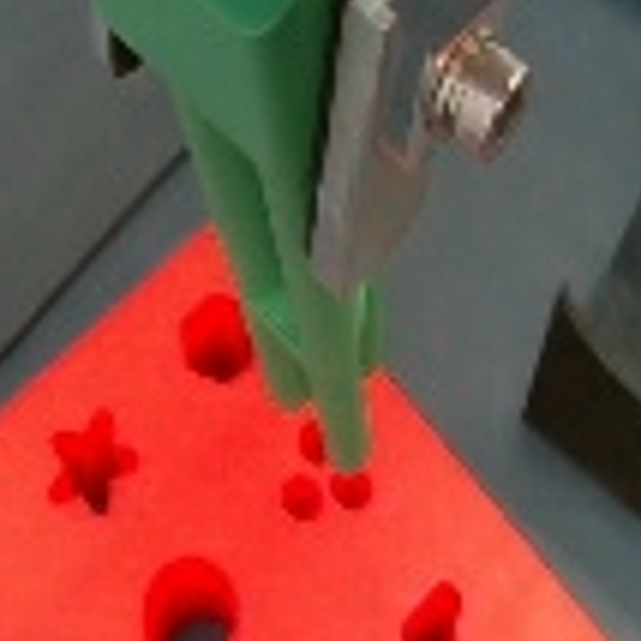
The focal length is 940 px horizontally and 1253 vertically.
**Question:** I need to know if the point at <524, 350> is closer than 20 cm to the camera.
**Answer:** No.

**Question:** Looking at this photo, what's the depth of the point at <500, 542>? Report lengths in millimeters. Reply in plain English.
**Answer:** The distance from the camera to the point at <500, 542> is 374 mm.

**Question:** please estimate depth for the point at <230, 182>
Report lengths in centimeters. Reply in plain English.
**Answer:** Measured from the camera, the point at <230, 182> is 16.4 cm away.

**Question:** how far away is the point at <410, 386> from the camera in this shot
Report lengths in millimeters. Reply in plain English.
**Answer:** From where the picture was taken, the point at <410, 386> is about 462 mm away.

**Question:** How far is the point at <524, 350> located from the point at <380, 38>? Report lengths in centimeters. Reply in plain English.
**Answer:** The Euclidean distance from the point at <524, 350> to the point at <380, 38> measures 37.5 cm.

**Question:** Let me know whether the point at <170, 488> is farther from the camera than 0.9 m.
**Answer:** No.

